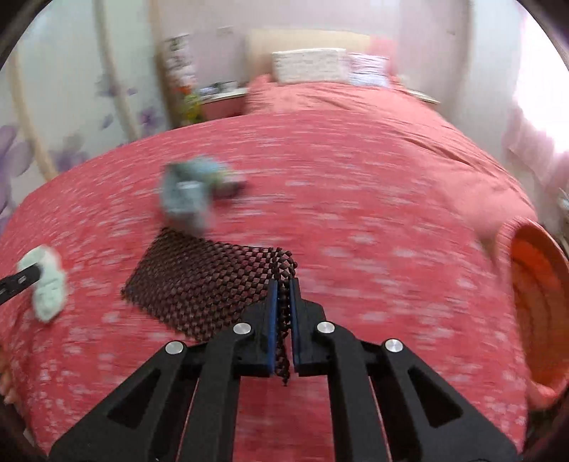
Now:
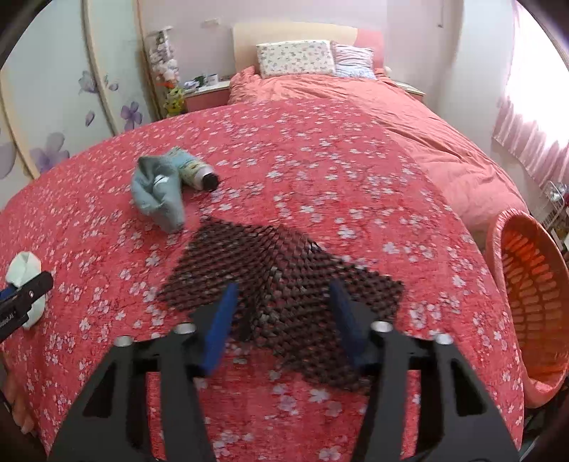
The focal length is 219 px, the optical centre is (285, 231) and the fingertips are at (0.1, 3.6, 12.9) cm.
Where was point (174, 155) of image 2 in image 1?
[203, 163]
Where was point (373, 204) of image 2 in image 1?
[387, 212]
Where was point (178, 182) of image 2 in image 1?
[207, 187]
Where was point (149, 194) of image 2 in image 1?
[180, 198]
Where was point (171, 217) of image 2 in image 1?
[201, 221]
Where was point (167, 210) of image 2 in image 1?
[197, 214]
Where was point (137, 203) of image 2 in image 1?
[166, 206]
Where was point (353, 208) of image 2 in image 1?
[370, 216]
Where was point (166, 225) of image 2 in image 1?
[196, 228]
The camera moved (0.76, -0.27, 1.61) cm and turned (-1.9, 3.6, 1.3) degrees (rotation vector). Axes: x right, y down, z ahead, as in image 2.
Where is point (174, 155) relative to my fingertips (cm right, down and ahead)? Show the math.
In image 1: (203, 163)
Lens distortion: too large to triangulate
Depth ≈ 19.1 cm
Right of the camera ≈ -11.2 cm
Down from the camera ≈ -7.6 cm
From the fingertips = (right, down, depth) − fingertips = (-11.2, -7.6, 19.1) − (0.1, 3.6, 12.9) = (-11.3, -11.2, 6.2) cm
If I closed now, would that point be between the fingertips? no
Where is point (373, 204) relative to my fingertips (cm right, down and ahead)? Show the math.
In image 1: (387, 212)
Lens distortion: small
Without the rotation = (387, 212) rotated by (1.9, -3.6, -1.3) degrees = (371, 203)
Parallax in x = 371 − 373 = -2 px, too small to triangulate
Depth ≈ 17.2 cm
Right of the camera ≈ 7.3 cm
Down from the camera ≈ -2.2 cm
From the fingertips = (right, down, depth) − fingertips = (7.3, -2.2, 17.2) − (0.1, 3.6, 12.9) = (7.2, -5.8, 4.3) cm
If I closed now, would that point be between the fingertips? no
